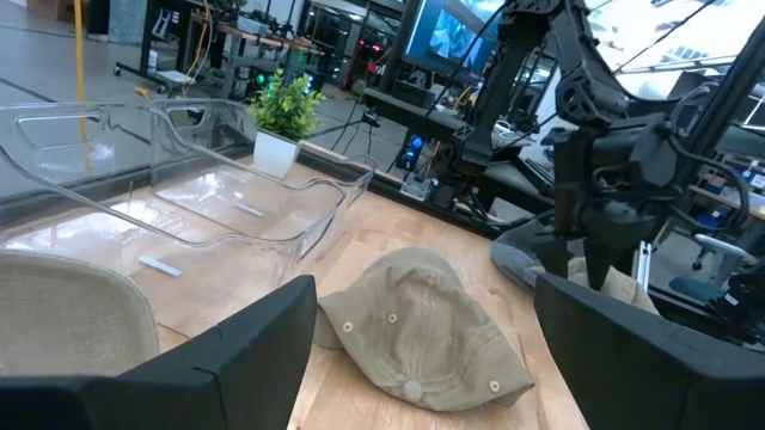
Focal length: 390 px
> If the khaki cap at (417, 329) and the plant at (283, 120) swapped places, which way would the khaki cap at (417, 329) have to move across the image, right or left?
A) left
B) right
A
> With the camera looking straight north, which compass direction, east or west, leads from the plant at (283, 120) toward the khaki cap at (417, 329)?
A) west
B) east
B
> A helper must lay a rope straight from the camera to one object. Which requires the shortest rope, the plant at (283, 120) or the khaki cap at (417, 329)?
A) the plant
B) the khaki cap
B
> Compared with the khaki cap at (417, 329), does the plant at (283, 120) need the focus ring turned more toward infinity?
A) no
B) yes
B
